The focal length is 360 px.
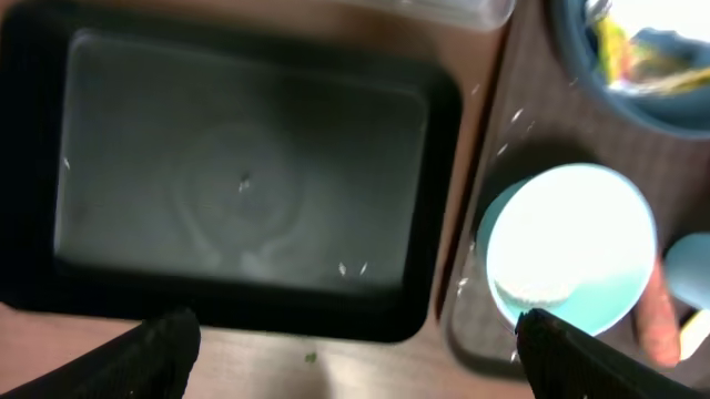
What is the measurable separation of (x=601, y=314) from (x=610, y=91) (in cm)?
16.6

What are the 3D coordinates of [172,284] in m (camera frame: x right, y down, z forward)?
(-0.132, 0.060, 0.255)

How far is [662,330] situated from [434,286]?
19.7 cm

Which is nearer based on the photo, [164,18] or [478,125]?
[164,18]

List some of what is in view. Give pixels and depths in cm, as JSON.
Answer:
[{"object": "black tray", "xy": [245, 190], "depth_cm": 25.3}, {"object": "white bowl", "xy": [571, 249], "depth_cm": 28.9}]

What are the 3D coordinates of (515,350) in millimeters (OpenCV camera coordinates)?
(128, 123, 291)

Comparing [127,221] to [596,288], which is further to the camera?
[596,288]

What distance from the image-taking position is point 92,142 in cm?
23.8

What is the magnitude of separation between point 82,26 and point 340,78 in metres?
0.167

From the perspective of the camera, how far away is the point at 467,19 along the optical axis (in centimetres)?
26.0

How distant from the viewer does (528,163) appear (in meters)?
0.277

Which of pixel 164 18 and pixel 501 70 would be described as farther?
pixel 501 70

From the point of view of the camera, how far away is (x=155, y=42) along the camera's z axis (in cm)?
23.7

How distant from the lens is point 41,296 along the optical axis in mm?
230

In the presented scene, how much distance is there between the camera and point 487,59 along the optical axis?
0.265 metres

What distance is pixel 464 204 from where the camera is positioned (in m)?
0.275

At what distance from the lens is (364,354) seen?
278 millimetres

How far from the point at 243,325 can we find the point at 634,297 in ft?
0.926
